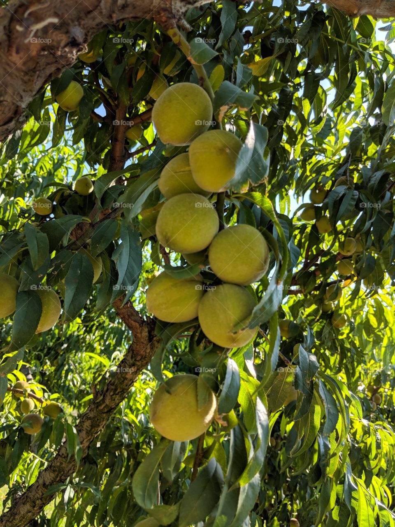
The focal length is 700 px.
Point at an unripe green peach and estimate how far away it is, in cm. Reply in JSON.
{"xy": [182, 409], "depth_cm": 63.0}
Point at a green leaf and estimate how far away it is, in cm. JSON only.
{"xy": [259, 444], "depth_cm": 61.1}
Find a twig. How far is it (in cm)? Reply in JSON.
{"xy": [198, 457], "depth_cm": 68.4}
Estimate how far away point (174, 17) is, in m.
0.731
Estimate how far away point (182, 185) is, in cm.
67.3
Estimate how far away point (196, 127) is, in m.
0.679
